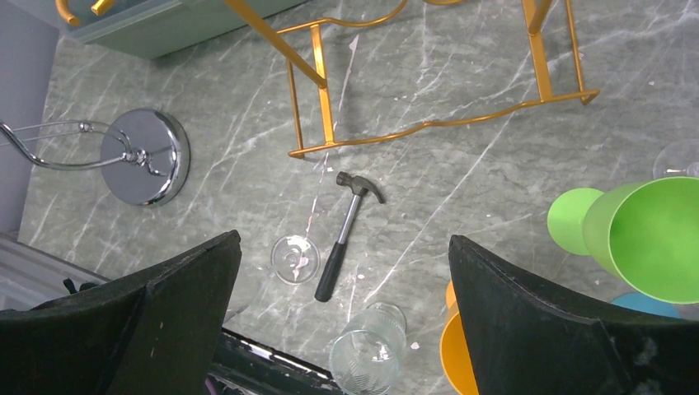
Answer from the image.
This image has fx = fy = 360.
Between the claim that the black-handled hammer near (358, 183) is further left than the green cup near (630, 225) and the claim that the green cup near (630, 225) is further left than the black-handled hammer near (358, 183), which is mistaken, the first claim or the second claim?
the second claim
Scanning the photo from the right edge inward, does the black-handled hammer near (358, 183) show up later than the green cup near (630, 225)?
yes
